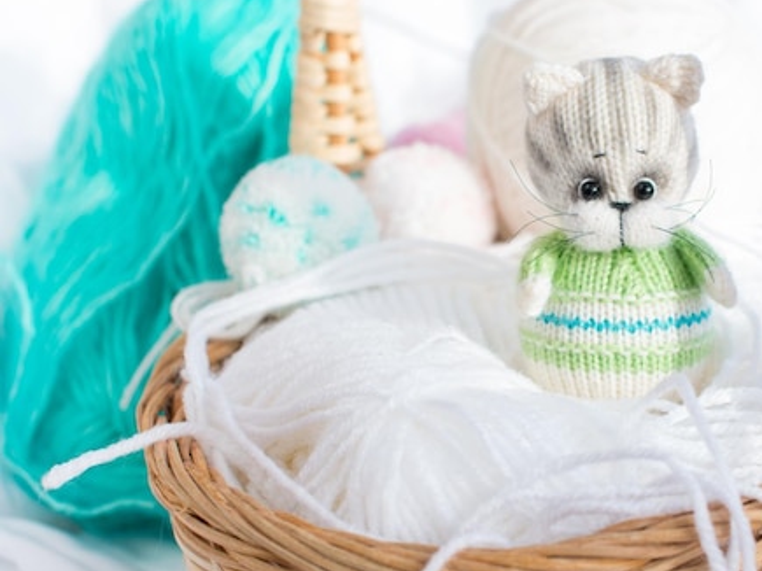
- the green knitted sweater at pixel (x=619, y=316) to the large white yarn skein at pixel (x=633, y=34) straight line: 5.4 inches
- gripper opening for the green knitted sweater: 2.1 inches
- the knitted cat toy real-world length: 3.7 inches
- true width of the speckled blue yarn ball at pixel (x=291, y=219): 1.9 inches
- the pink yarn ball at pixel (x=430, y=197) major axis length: 1.9 inches
